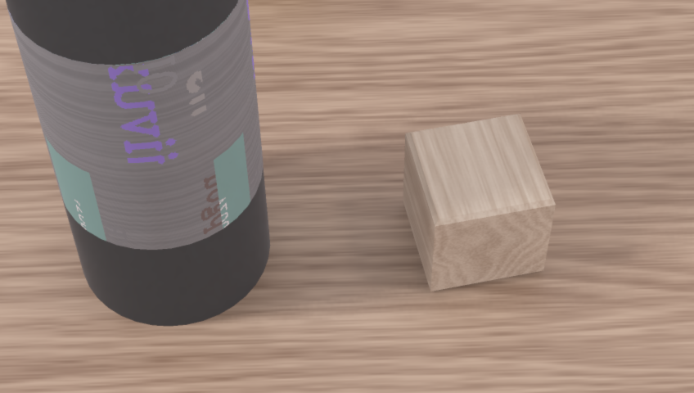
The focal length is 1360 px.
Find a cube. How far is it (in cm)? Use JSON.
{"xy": [476, 201], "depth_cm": 39.5}
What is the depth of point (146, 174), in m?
0.35
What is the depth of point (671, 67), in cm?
47.7
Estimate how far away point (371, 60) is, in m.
0.48
